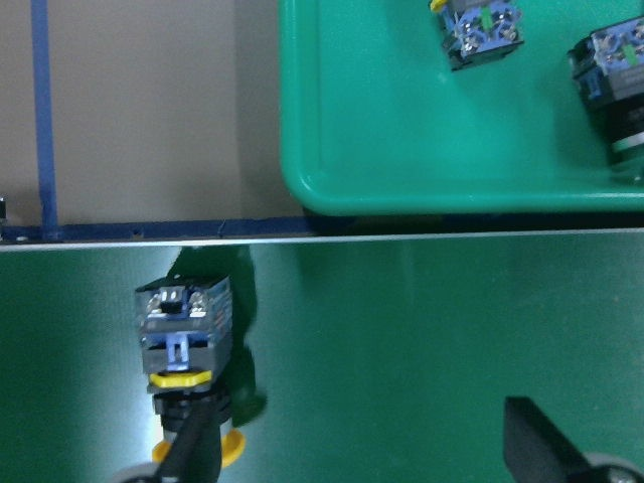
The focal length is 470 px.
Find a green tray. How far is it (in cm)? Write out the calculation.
Position in the image: (389, 133)
Edge pixels: (282, 107), (582, 107)
Apparent size = 582 - 282 = 300 px
True size ~ 17.5 cm
Distance from the camera = focal length * true size / apparent size = 470 * 17.5 / 300 = 27.4 cm
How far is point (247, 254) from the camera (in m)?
0.213
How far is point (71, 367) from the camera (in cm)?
21.4
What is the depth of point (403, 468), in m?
0.215
